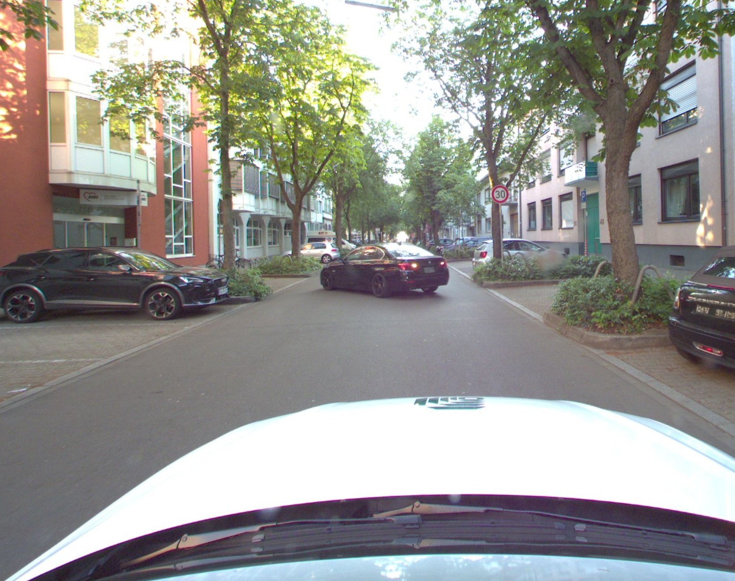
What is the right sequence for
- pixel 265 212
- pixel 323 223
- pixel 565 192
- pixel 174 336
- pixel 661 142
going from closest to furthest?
pixel 174 336, pixel 661 142, pixel 565 192, pixel 265 212, pixel 323 223

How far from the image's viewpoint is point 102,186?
15.6 metres

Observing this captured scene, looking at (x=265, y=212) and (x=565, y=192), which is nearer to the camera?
(x=565, y=192)

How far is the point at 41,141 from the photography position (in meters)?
14.5

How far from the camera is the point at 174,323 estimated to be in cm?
961

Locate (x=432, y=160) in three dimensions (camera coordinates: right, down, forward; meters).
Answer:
(5.85, -11.33, 36.25)

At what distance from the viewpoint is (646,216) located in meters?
14.1

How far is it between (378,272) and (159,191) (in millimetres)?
13837

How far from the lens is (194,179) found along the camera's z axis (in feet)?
78.7

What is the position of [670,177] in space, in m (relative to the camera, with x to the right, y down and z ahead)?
(10.48, -3.76, 12.78)

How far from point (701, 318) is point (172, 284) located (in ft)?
31.1

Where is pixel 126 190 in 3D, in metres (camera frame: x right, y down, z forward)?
(-8.30, -3.60, 16.49)

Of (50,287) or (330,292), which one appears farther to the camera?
(330,292)

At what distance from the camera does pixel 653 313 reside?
221 inches

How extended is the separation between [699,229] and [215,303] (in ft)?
44.8

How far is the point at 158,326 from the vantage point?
9.35 metres

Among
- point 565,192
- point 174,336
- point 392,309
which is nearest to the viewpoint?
point 174,336

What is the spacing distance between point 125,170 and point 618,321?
16.5m

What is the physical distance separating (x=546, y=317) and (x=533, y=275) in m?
6.10

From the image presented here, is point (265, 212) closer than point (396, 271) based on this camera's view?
No

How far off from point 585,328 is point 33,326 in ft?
34.3

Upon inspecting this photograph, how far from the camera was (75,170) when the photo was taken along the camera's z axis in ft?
48.7

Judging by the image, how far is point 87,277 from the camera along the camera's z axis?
10.1 m
